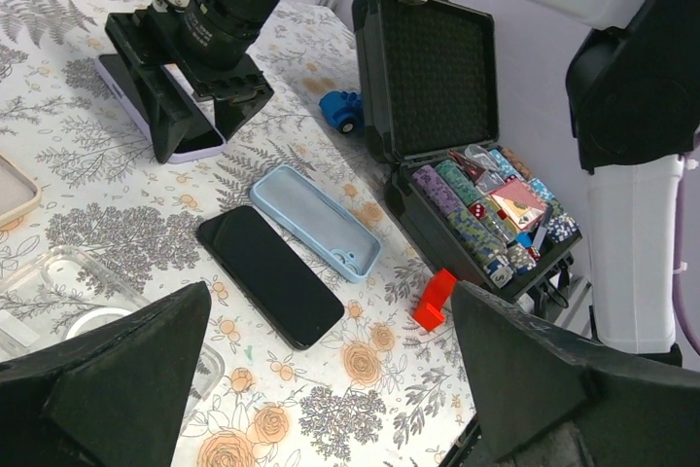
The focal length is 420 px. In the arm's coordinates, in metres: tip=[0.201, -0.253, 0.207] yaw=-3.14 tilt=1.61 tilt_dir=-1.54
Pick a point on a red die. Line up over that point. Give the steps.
Red die: pixel (477, 209)
Spot straight below the gripper: (186, 441)
Offset right in the picture ~ 0.271 m
Offset up in the picture ~ 0.291 m
Picture right, in the arm's axes = (cos(yaw), sin(yaw)) = (cos(-3.14), sin(-3.14)) = (-1.000, -0.002)
Picture up, in the arm's axes = (-sin(yaw), cos(yaw)) = (0.002, -1.000)
Move = offset right * picture right + offset up * picture up = 0.271 * (-1.000, -0.002) + 0.291 * (0.002, -1.000) = (-0.270, -0.292) m
Target = tip + move = (0.201, -0.253) + (-0.270, -0.292) = (-0.069, -0.545) m
Distance to move = sqrt((-0.270)**2 + (-0.292)**2) = 0.398 m
Lined up before moving (within 0.02 m)? 0.398 >= 0.02, so no
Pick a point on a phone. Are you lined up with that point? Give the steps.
Phone: pixel (300, 306)
Spot straight below the gripper: (186, 441)
Offset right in the picture ~ 0.071 m
Offset up in the picture ~ 0.122 m
Picture right, in the arm's axes = (cos(yaw), sin(yaw)) = (cos(-3.14), sin(-3.14)) = (-1.000, -0.002)
Picture up, in the arm's axes = (-sin(yaw), cos(yaw)) = (0.002, -1.000)
Move = offset right * picture right + offset up * picture up = 0.071 * (-1.000, -0.002) + 0.122 * (0.002, -1.000) = (-0.071, -0.122) m
Target = tip + move = (0.201, -0.253) + (-0.071, -0.122) = (0.130, -0.375) m
Distance to move = sqrt((-0.071)**2 + (-0.122)**2) = 0.141 m
Lined up (within 0.02 m)? 0.141 >= 0.02, so no
